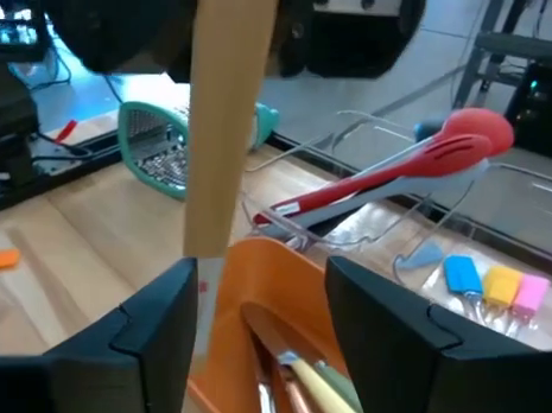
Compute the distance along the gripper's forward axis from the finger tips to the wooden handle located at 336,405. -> 0.096 m
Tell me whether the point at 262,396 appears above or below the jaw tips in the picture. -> below
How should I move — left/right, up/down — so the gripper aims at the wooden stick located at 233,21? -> 0.010 m left; 0.065 m up
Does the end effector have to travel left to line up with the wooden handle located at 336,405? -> no
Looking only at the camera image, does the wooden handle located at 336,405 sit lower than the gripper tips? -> yes
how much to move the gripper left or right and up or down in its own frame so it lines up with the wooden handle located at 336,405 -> 0.057 m right; 0.154 m down
